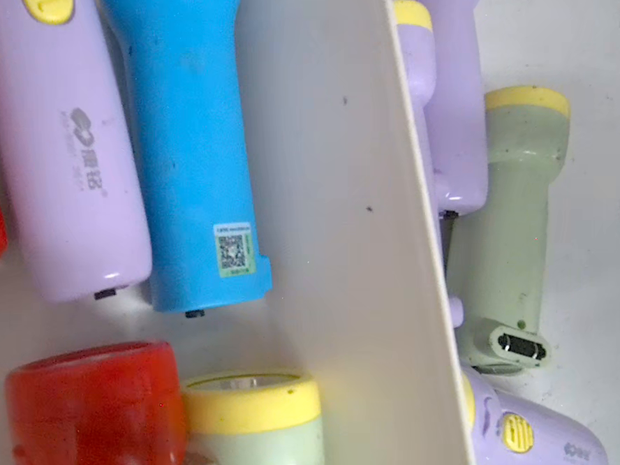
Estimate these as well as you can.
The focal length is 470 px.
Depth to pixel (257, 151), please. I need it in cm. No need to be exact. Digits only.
17
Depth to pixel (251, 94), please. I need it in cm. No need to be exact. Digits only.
17
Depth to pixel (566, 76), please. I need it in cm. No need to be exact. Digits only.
39
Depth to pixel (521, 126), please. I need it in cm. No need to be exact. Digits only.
25
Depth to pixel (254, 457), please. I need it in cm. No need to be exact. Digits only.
12
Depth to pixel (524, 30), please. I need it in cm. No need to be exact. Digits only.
36
